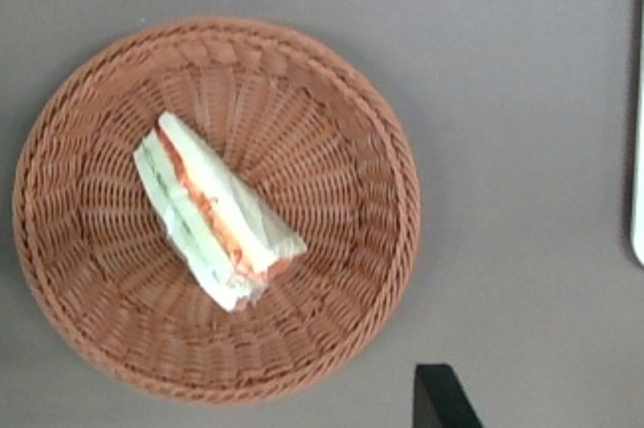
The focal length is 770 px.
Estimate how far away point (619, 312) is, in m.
0.64
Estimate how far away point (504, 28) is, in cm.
59.4
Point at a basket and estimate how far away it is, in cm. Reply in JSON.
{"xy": [76, 288], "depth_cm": 58.1}
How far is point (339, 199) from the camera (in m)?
0.60
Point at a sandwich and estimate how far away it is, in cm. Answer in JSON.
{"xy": [214, 216], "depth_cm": 50.9}
